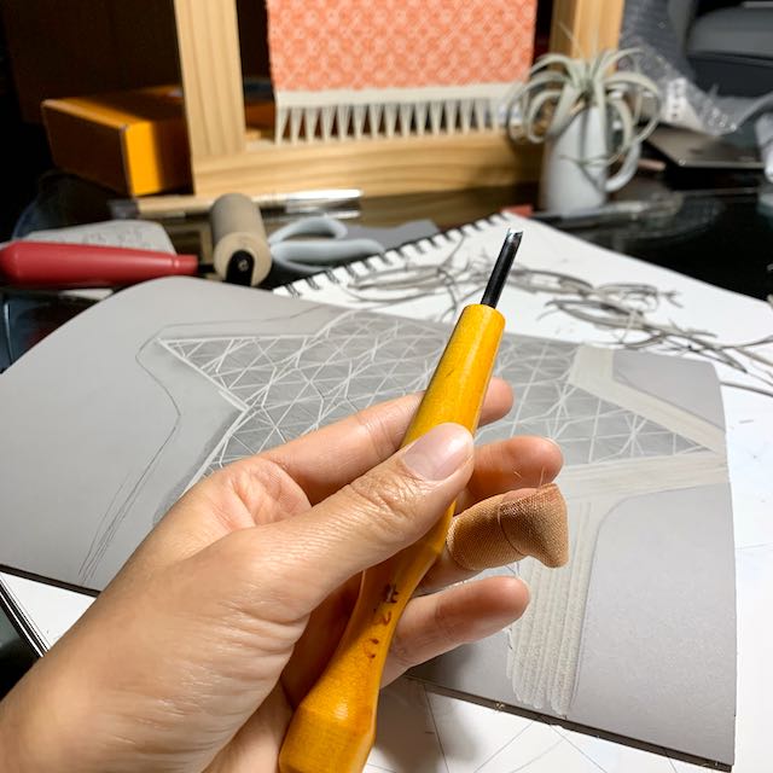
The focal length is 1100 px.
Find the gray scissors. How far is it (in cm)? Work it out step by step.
Pixel: (318, 245)
Edge pixels: (268, 245), (381, 245)
Size in pixels = 381 - 268 = 113 px
Physical size ≈ 8.2 cm
Depth = focal length · physical size / size in pixels = 1100 · 8.2 / 113 = 79.8 cm
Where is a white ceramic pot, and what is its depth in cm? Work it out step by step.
Pixel: (581, 167)
Edge pixels: (556, 211), (600, 112)
Size in pixels = √((600 - 556)² + (211 - 112)²) = 108 px
Physical size ≈ 8.7 cm
Depth = focal length · physical size / size in pixels = 1100 · 8.7 / 108 = 88.6 cm
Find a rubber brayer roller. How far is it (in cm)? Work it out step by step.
Pixel: (239, 240)
Edge pixels: (228, 193), (249, 284)
Size in pixels = √((249 - 228)² + (284 - 193)²) = 93 px
Physical size ≈ 6.4 cm
Depth = focal length · physical size / size in pixels = 1100 · 6.4 / 93 = 75.7 cm
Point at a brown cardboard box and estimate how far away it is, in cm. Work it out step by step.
Pixel: (132, 137)
Edge pixels: (50, 139), (272, 127)
Size in pixels = √((272 - 50)² + (139 - 127)²) = 222 px
Physical size ≈ 18.0 cm
Depth = focal length · physical size / size in pixels = 1100 · 18.0 / 222 = 89.2 cm
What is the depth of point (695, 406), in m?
0.625
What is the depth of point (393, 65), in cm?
88.0
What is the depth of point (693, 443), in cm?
60.1
